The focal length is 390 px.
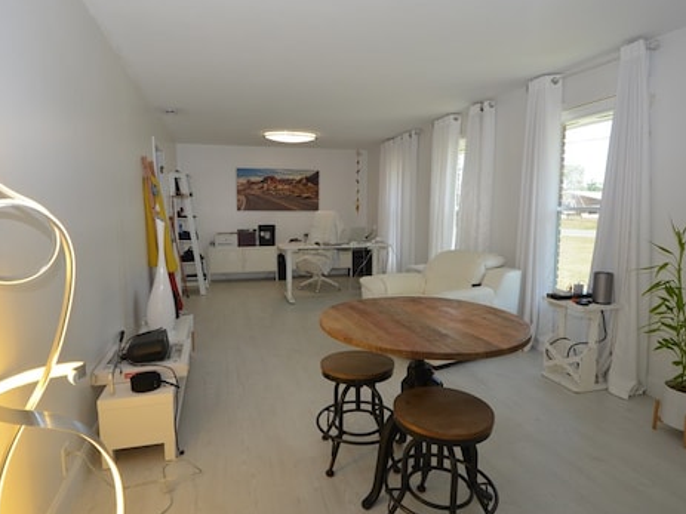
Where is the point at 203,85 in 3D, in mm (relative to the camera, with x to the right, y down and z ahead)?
(-1282, -1569, 3415)

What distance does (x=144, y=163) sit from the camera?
3456 mm

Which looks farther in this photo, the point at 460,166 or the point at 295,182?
the point at 295,182

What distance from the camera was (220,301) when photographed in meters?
5.38

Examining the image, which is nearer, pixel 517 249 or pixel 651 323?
pixel 651 323

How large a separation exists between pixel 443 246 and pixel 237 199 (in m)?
3.83

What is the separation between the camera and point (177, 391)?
6.85ft

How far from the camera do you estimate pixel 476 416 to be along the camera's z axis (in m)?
1.49

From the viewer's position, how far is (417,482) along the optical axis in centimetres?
194

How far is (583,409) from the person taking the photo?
2692 mm

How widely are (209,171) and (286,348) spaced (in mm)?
4349

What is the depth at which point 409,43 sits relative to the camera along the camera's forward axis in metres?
2.69

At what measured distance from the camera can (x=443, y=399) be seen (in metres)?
1.61

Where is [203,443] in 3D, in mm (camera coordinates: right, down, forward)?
(-784, 1034, 2127)

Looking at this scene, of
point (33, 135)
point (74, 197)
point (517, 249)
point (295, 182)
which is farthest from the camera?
point (295, 182)

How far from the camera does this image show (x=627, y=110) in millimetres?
2870

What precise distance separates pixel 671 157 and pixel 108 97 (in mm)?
3725

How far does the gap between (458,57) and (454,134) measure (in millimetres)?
1811

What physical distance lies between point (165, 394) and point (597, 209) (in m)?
3.38

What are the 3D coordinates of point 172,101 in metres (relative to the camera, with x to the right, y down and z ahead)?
(-1.79, -1.63, 3.88)

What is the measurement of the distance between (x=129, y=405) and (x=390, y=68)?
2974 millimetres

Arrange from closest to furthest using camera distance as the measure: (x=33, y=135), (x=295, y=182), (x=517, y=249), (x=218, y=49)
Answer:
(x=33, y=135), (x=218, y=49), (x=517, y=249), (x=295, y=182)

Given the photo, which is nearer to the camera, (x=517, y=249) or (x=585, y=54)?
(x=585, y=54)
